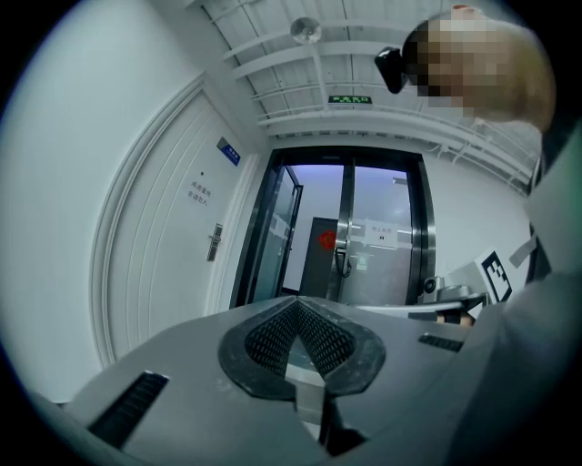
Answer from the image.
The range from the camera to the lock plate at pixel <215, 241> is 108.3 centimeters.
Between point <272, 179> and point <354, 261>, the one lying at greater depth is point <272, 179>.
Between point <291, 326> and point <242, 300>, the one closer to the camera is point <291, 326>.
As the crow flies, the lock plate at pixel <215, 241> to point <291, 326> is 118.8 centimeters.
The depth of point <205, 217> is 98.3 centimeters.
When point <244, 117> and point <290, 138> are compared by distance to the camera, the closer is point <244, 117>.
